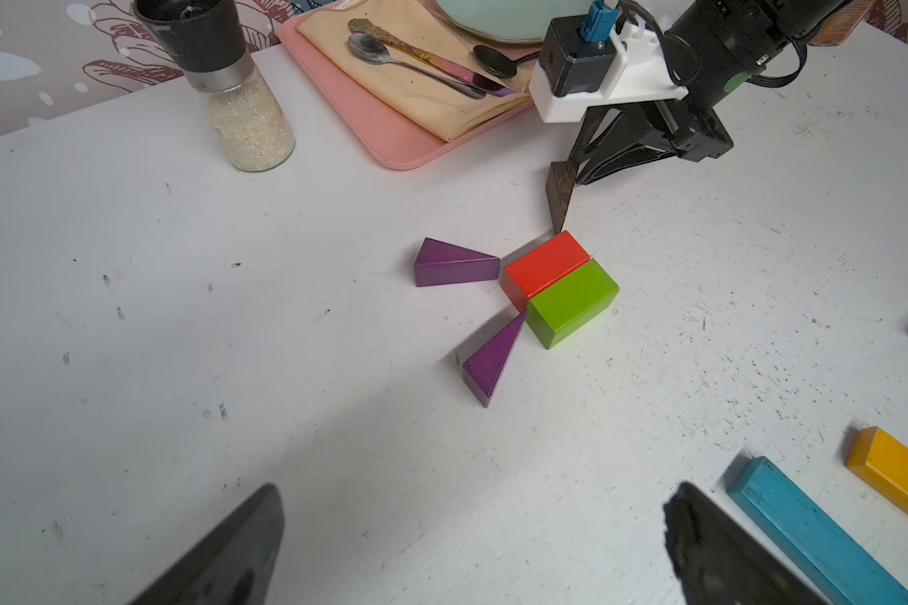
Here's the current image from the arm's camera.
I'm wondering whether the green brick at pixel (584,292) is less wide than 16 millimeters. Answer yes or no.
No
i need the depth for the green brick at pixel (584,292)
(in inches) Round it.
11 inches
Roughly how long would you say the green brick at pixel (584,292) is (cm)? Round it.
7 centimeters
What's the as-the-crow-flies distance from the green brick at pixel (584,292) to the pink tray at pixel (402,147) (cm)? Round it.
22 centimeters
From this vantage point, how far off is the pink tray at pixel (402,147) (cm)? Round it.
38 centimeters
